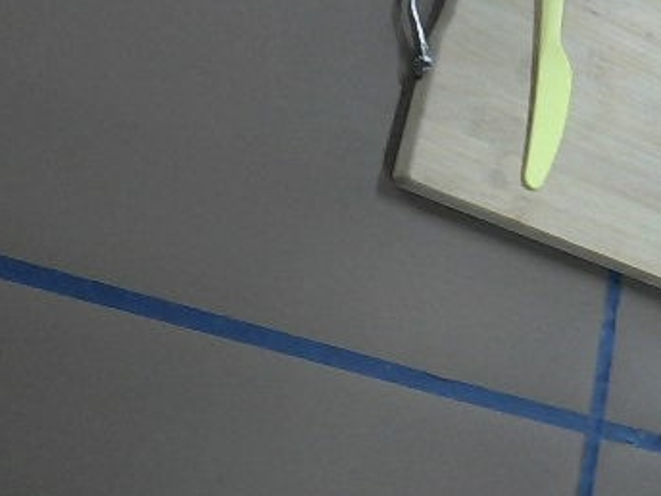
Report the depth value at point (170, 358). Roughly is fine. -> 0.41 metres
Measure how far point (170, 358) and point (202, 260) are from each other. Roughly is fine. -> 0.05 metres
Please give distance of point (239, 166) from point (73, 172). Roughly is fine. -> 0.08 metres
Give the depth of point (175, 268) relative to the camera. Roughly is fine. -> 0.41 metres
Between point (389, 18) and point (73, 172), which is at greater depth? -> point (389, 18)
how far away is point (435, 429) from point (175, 268)
Roughly is fine. -> 0.16 metres
Less than 0.3 metres between the lens and point (239, 166)? Return a boolean. -> false
